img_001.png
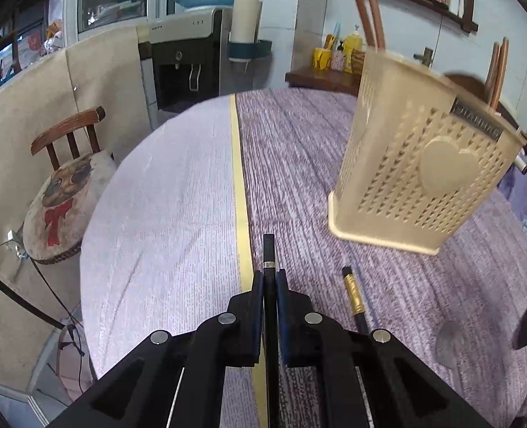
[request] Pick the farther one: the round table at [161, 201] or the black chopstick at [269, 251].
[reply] round table
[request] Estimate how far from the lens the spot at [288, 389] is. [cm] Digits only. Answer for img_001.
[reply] 10.4
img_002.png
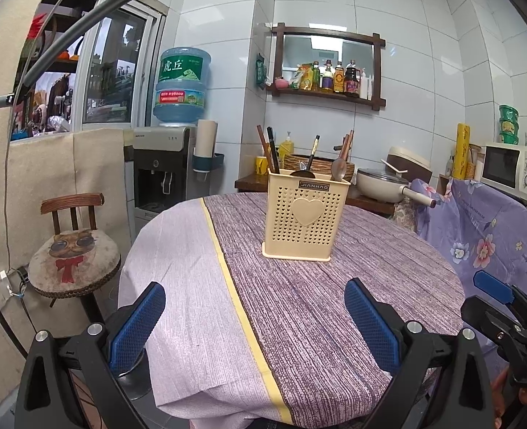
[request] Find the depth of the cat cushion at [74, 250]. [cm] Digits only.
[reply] 46.7
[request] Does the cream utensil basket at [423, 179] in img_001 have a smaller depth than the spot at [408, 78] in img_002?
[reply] Yes.
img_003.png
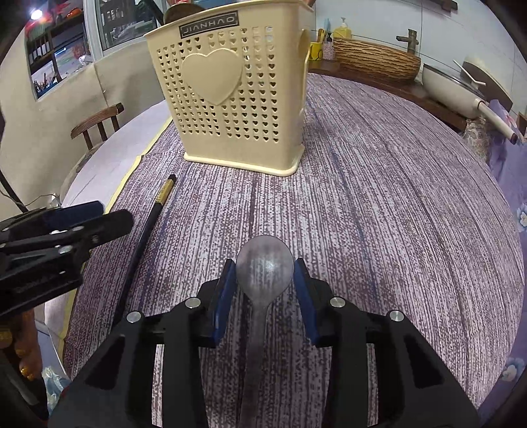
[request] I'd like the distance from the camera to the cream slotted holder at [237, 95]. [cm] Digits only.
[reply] 13.7
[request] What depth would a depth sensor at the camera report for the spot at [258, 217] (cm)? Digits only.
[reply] 15.7
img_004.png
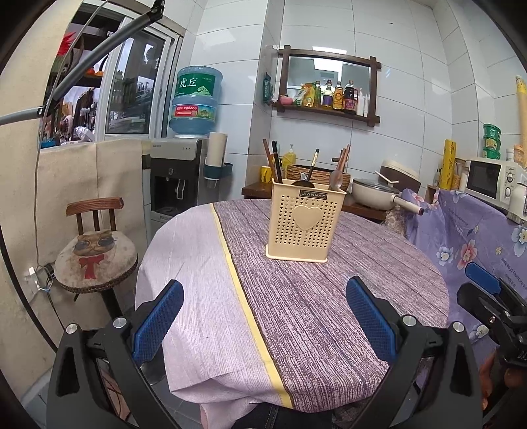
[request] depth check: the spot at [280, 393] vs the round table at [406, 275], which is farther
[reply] round table at [406, 275]
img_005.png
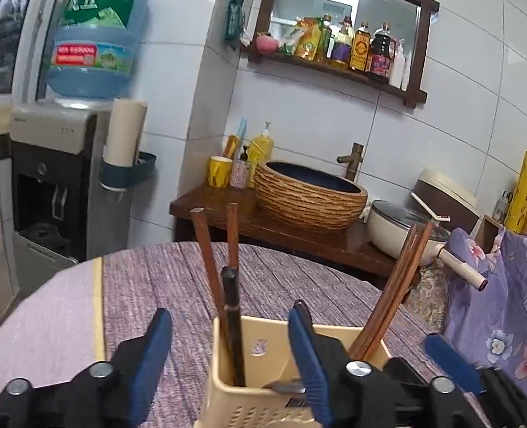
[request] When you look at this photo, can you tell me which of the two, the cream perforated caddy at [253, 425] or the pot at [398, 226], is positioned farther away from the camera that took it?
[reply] pot
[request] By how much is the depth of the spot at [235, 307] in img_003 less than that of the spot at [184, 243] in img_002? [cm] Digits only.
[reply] 29.6
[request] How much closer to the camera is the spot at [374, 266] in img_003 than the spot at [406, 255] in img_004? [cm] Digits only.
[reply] 34.5
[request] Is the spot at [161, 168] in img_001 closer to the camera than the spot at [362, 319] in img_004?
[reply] No.
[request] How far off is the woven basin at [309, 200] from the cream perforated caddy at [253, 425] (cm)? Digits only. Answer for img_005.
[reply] 68.3
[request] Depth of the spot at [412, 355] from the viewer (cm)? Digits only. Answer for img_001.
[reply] 4.7
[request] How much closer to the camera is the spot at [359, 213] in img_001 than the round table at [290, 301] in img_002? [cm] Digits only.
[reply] 12.8
